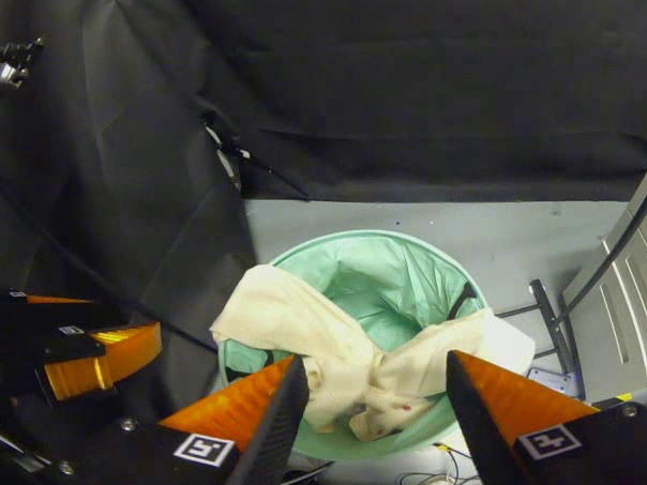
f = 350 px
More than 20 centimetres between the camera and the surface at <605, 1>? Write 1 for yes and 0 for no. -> 1
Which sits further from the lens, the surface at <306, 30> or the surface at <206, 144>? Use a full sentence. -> Between the surface at <206, 144> and the surface at <306, 30>, the one lying at greater depth is the surface at <206, 144>.
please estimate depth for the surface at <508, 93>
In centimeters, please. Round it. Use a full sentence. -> From the viewpoint of this photo, the surface at <508, 93> is 76 centimetres away.
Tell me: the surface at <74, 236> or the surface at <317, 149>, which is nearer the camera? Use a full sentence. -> In the comparison between the surface at <74, 236> and the surface at <317, 149>, the closer to the camera is the surface at <74, 236>.
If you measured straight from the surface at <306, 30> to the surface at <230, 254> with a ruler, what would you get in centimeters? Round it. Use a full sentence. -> The actual distance between the surface at <306, 30> and the surface at <230, 254> is close to 89 centimetres.
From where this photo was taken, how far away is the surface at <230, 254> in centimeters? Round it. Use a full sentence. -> The estimated depth of the surface at <230, 254> from the camera is 124 centimetres.
